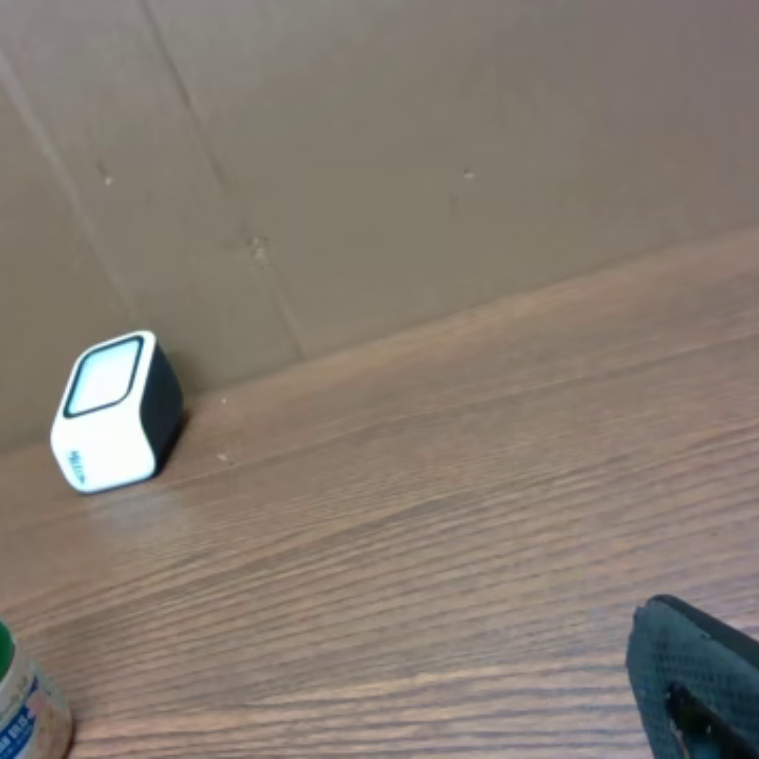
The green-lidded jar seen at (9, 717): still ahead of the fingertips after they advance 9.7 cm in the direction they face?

yes

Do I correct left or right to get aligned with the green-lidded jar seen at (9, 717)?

left

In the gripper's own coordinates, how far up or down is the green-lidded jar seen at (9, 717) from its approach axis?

20.1 cm down

